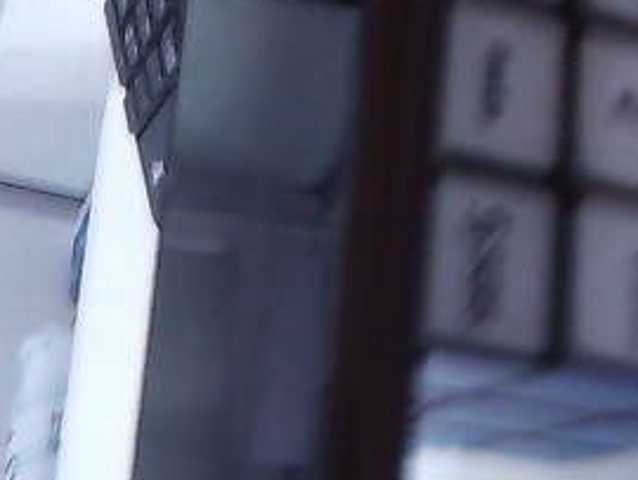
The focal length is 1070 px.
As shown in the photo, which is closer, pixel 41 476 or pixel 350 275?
pixel 350 275

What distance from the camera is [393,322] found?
91 mm

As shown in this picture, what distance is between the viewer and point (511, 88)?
0.11m

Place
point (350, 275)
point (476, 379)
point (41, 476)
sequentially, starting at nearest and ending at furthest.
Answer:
point (350, 275)
point (476, 379)
point (41, 476)

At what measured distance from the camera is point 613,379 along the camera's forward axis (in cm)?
11.2

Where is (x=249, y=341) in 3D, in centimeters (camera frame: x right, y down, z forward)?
(-0.7, 1.1, 11.1)

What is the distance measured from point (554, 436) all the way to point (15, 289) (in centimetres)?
71.0

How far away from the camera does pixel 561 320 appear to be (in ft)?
0.36

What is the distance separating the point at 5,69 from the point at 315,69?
24.33 inches

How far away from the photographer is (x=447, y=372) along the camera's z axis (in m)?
0.11

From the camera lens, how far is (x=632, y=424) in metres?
0.14

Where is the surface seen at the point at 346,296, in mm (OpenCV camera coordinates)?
(2, 5, 91)

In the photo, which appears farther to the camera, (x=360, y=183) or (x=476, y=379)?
(x=476, y=379)

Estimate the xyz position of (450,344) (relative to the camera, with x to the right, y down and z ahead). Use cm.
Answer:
(1.3, 1.0, 10.4)

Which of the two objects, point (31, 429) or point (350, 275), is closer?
point (350, 275)

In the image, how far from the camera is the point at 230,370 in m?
0.12

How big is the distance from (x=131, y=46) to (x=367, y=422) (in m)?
0.34

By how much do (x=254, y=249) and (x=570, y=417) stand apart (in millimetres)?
48

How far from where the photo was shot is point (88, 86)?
0.69 m

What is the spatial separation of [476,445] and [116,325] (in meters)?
0.38

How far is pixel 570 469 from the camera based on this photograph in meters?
0.17

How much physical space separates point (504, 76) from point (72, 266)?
0.74m

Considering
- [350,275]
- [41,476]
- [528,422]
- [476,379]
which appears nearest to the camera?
[350,275]
